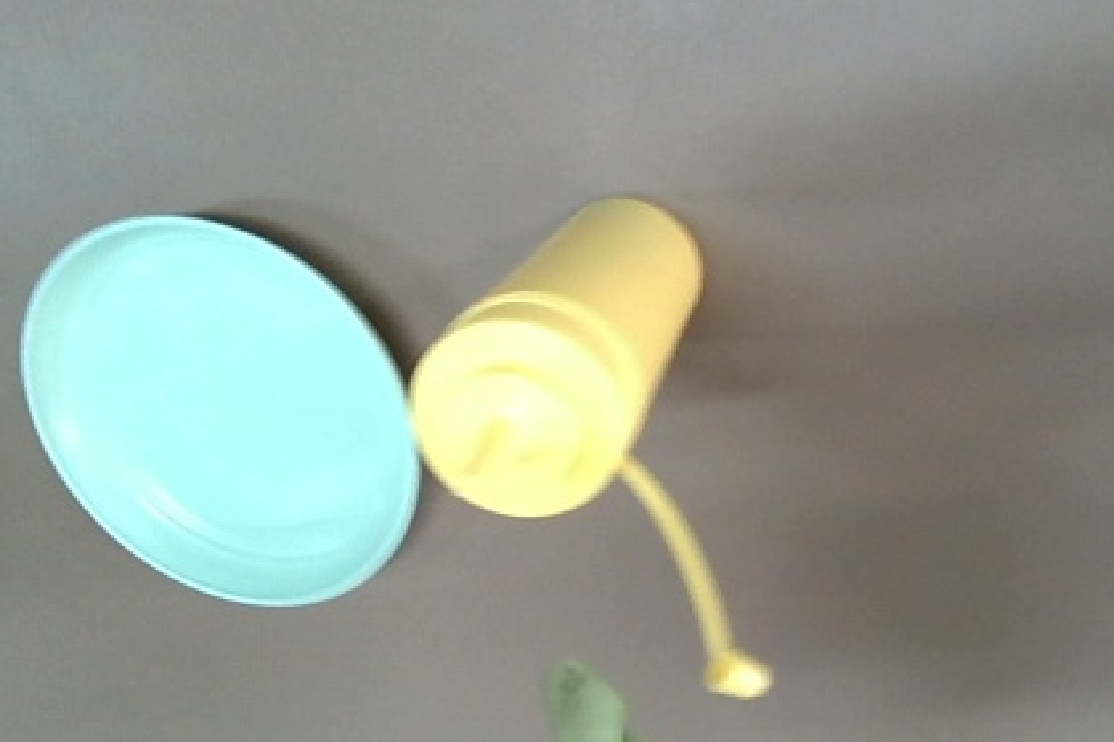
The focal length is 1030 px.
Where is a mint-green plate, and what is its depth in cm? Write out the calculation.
Location: (224, 412)
Endpoints: (63, 251), (378, 566)
Apparent size = √((378 - 63)² + (566 - 251)²) = 445 px
True size ≈ 19.9 cm
Distance from the camera = focal length × true size / apparent size = 1030 × 19.9 / 445 = 46.1 cm
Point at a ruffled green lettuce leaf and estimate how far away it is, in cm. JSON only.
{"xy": [590, 730], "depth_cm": 15.6}
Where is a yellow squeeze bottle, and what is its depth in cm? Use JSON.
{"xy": [558, 361], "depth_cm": 27.9}
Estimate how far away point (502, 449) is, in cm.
28.9
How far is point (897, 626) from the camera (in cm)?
49.2
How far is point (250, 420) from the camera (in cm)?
49.8
